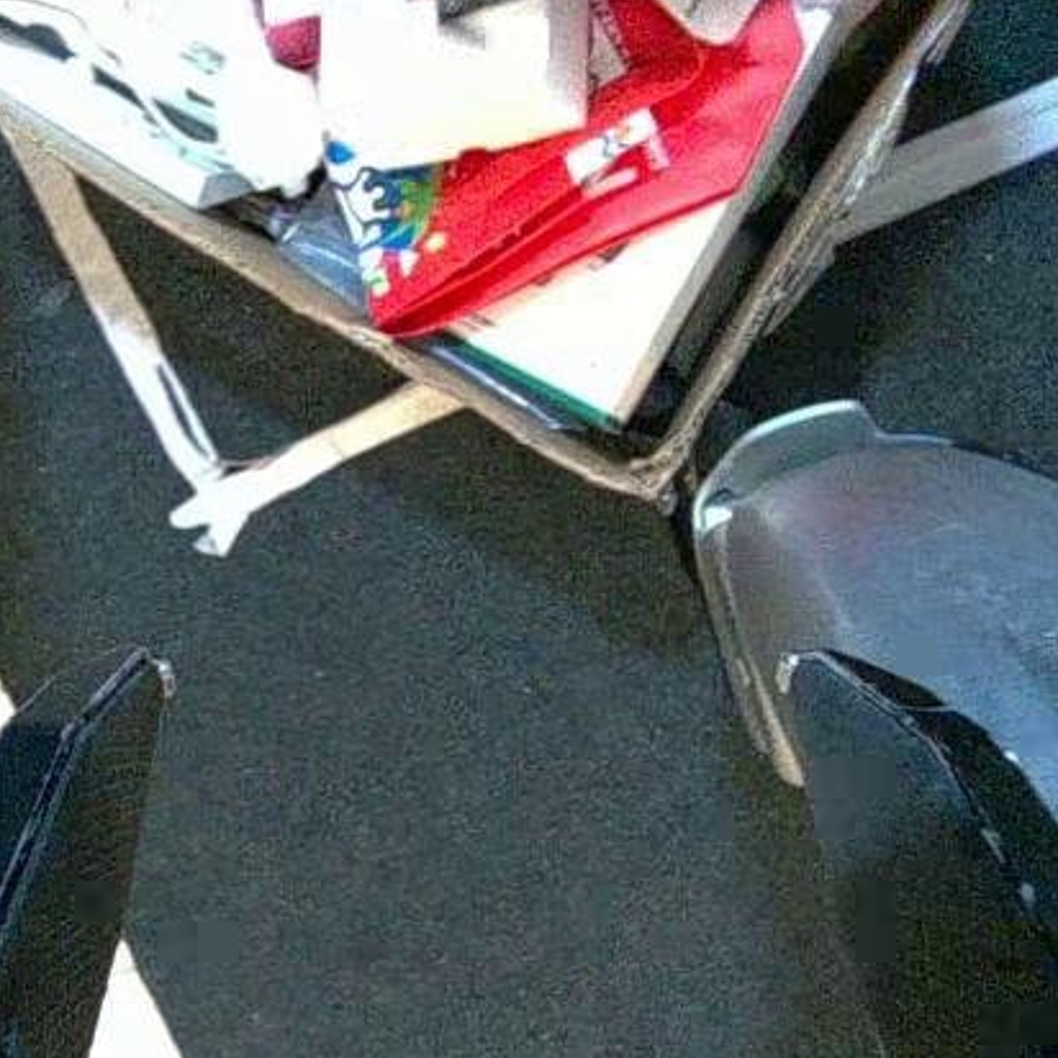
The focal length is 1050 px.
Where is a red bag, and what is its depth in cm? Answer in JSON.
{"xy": [458, 232], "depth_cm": 44.1}
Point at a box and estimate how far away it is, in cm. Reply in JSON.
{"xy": [640, 468], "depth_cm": 43.0}
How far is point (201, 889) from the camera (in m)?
0.70
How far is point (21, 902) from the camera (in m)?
0.07
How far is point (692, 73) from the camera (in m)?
0.40
